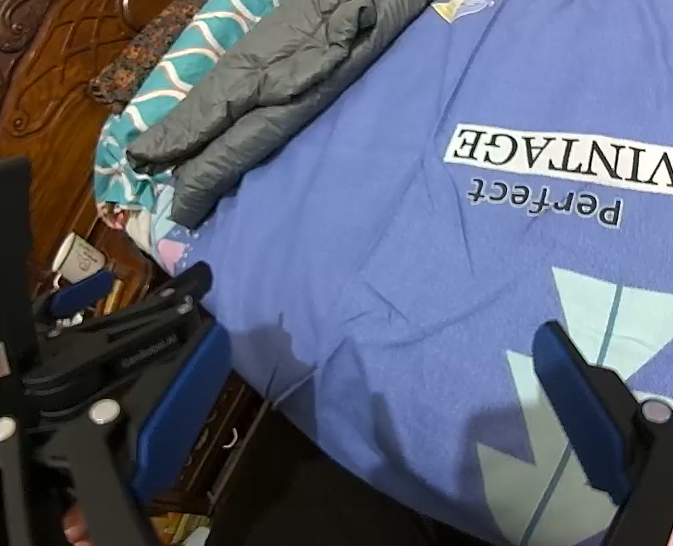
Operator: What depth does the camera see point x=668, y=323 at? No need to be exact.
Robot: Approx. 0.14m
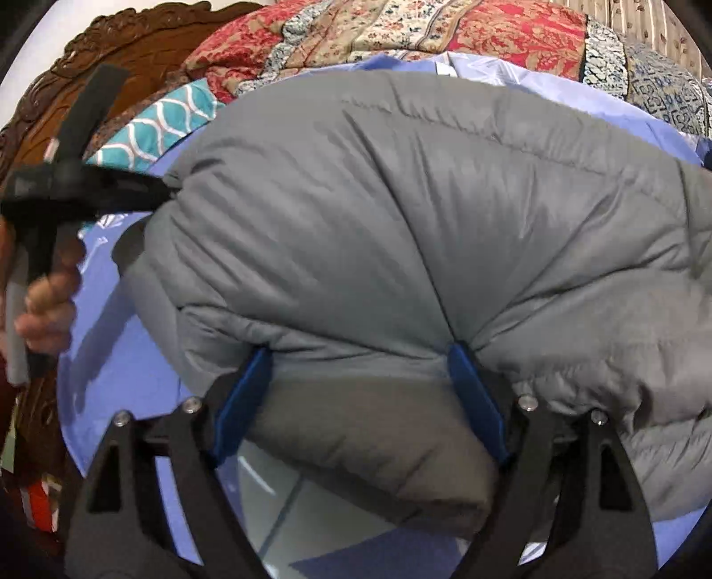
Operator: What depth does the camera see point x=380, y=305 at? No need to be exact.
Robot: Approx. 0.10m
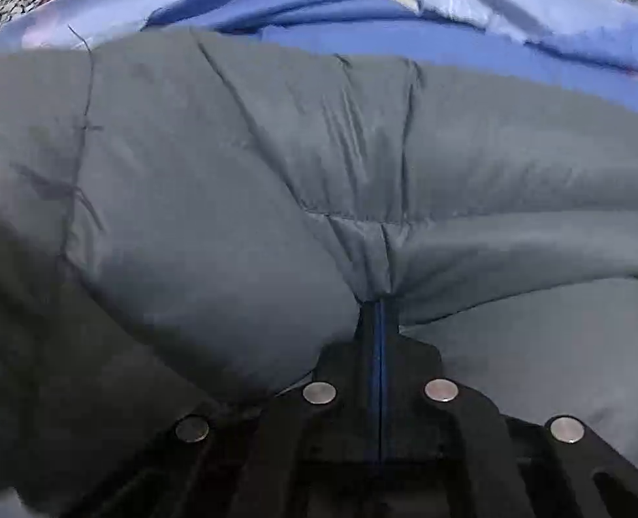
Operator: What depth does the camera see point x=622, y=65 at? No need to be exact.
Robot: Approx. 0.31m
